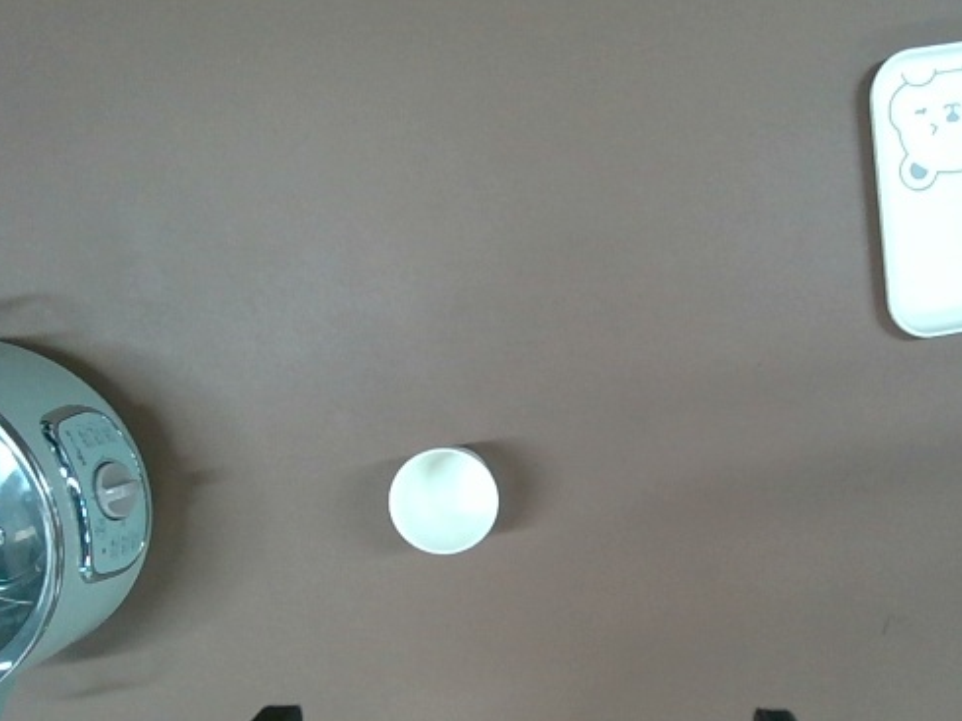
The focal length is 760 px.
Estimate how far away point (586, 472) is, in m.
0.630
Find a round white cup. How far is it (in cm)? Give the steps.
Pixel: (444, 494)
Endpoints: (389, 500), (497, 500)
Apparent size = 497 - 389 = 108 px
Physical size ≈ 7.7 cm
Depth = focal length * physical size / apparent size = 760 * 7.7 / 108 = 54.2 cm
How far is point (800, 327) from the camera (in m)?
0.622
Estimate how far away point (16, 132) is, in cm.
56.4
